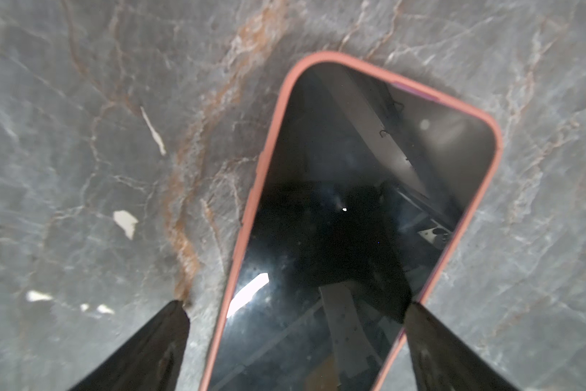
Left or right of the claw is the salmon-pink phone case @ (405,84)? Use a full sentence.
For alignment with the salmon-pink phone case, the direction of travel is right.

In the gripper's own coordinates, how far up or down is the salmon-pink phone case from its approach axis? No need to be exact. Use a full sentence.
Viewed through the wrist-mounted camera, the salmon-pink phone case is displaced vertically from the gripper's boresight by 8 cm up.

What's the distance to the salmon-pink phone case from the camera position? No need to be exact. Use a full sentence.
The salmon-pink phone case appears at a camera distance of 8 cm.

